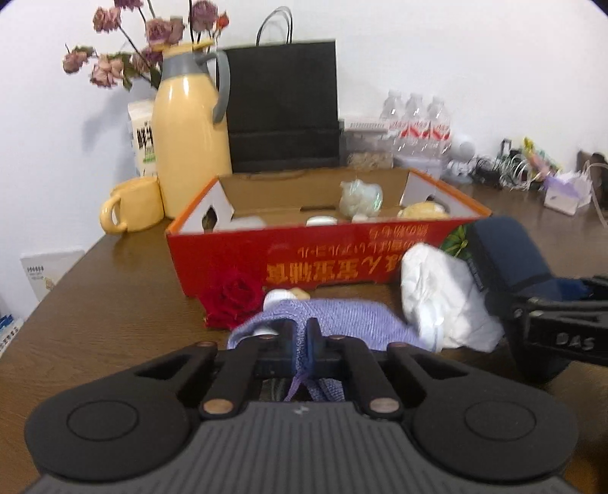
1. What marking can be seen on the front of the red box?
It has upside-down yellow lettering printed on it.
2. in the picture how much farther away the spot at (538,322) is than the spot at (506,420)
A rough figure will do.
Estimated 79 mm.
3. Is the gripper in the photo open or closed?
The gripper looks closed or nearly closed, with its two fingers close together at the cloth.
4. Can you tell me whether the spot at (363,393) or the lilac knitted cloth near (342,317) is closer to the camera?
The spot at (363,393) is closer.
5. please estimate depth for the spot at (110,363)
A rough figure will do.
Roughly 188 mm from the viewpoint.
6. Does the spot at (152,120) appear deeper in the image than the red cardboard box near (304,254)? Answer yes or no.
yes
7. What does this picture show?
A black robot gripper is at a brown table holding a purple cloth, a red cardboard box, a yellow jug and mug, a black paper bag, flowers and other items.
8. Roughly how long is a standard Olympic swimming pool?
50 metres
